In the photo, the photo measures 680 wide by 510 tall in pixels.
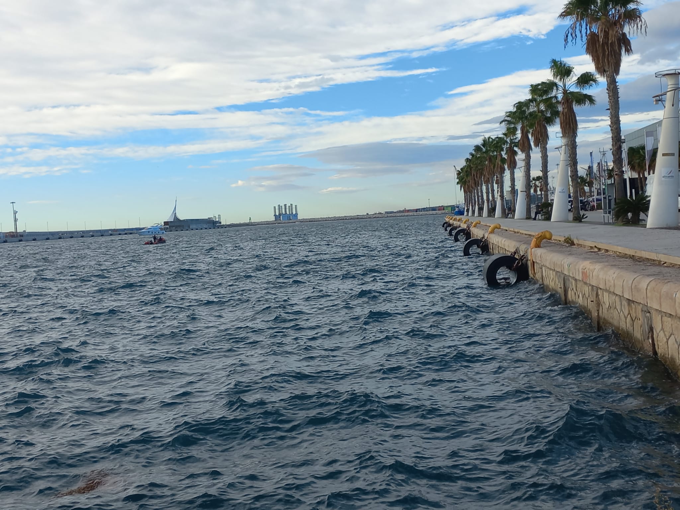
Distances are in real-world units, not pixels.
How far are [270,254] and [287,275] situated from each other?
23602mm

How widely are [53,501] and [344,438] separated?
3404mm

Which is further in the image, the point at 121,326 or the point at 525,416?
the point at 121,326

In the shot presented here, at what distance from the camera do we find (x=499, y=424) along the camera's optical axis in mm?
7938

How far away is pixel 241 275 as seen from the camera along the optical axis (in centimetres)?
3353

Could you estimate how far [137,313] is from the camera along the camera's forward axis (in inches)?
839

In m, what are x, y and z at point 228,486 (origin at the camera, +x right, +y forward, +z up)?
(-1.20, 6.64, -2.51)

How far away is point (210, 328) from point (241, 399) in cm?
776

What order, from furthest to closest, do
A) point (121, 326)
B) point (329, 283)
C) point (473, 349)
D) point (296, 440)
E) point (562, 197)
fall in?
point (562, 197), point (329, 283), point (121, 326), point (473, 349), point (296, 440)

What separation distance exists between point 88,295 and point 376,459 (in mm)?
24296

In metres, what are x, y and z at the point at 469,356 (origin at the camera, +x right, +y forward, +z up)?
(2.49, 11.82, -1.95)

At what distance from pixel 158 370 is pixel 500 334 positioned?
24.2ft

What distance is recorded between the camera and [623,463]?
21.2 feet

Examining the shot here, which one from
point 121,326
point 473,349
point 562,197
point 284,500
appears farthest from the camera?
point 562,197

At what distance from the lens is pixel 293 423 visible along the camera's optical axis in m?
8.55

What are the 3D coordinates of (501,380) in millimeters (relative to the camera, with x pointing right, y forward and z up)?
(2635, 10000, -2040)

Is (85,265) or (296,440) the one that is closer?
(296,440)

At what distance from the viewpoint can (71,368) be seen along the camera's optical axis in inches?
510

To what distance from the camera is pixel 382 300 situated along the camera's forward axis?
2019 centimetres

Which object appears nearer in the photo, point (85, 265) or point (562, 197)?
point (562, 197)

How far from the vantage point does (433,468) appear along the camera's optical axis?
677cm

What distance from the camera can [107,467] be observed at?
743 cm

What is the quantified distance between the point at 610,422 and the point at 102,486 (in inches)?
238
